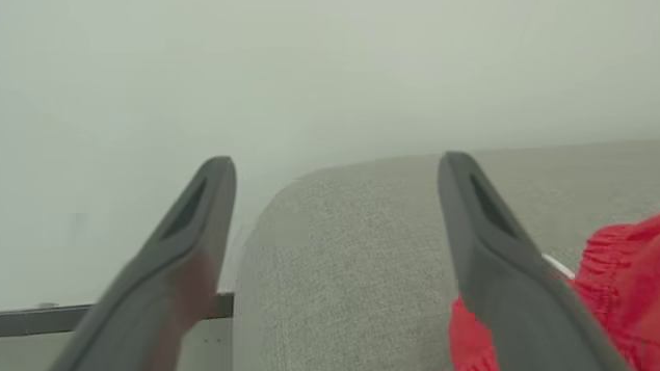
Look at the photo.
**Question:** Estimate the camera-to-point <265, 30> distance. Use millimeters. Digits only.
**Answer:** 479

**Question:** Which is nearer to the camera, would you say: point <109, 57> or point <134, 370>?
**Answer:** point <134, 370>

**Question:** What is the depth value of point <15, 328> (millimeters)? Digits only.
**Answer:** 664

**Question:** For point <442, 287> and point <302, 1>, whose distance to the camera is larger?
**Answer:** point <302, 1>

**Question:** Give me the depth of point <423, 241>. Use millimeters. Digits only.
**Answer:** 336

